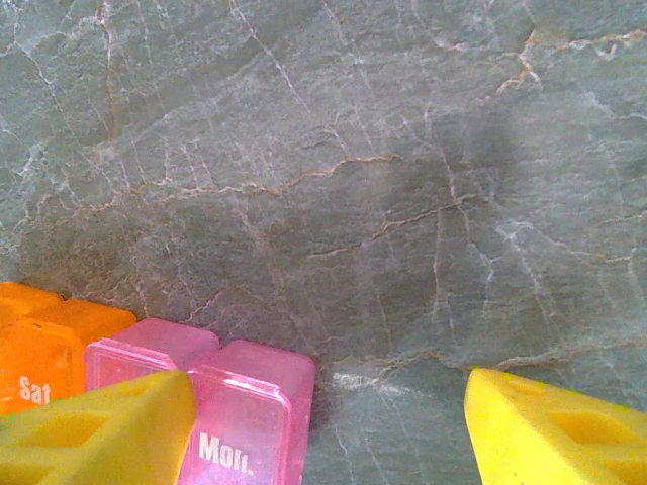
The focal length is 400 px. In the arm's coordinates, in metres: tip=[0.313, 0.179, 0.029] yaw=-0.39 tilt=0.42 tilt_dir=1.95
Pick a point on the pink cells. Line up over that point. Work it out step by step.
Pink cells: pixel (247, 409)
Spot straight below the gripper: (343, 363)
Error right in the image ≈ -0.016 m
Error up in the image ≈ -0.002 m
Image right, in the arm's axes = (cos(yaw), sin(yaw)) = (cos(-0.39), sin(-0.39)) = (0.925, -0.380)
Image up, in the arm's axes = (-sin(yaw), cos(yaw)) = (0.380, 0.925)
Move = error right · image right + error up · image up = -0.016 · (0.925, -0.380) + (-0.002) · (0.380, 0.925) = (-0.016, 0.004) m
Goal = tip + move = (0.313, 0.179) + (-0.016, 0.004) = (0.297, 0.183) m
Length of the move = √((-0.016)² + 0.004²) = 0.016 m
Lined up before the move (within 0.02 m)? 0.016 < 0.02, so yes
